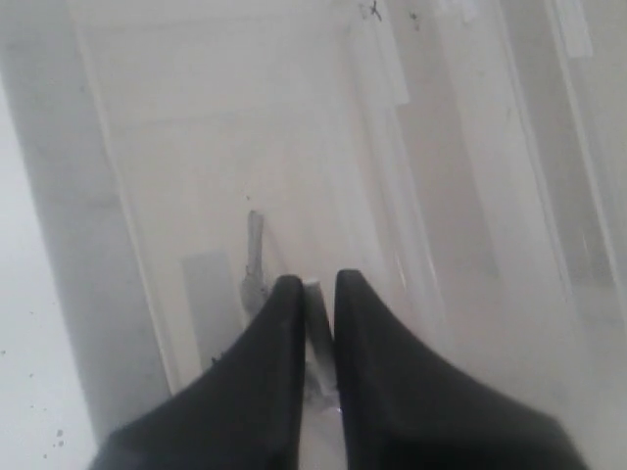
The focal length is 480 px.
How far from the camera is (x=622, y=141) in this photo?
0.23 metres
